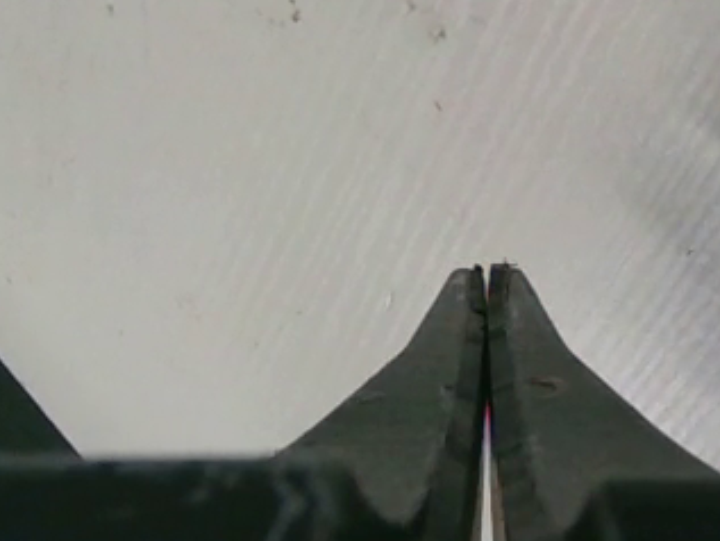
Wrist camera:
**Question:** Compared with pixel x=616, y=10, is pixel x=176, y=298 closer to the camera? (yes/no)
**Answer:** No.

**Question:** How far is pixel x=357, y=267 from me, looking through this camera? (in inches)
**Answer:** 9.7

**Question:** the depth at pixel x=603, y=458? (in inches)
**Answer:** 3.0

**Question:** How far does pixel x=325, y=335 lie from the point of view of this shot? (in inches)
**Answer:** 10.4

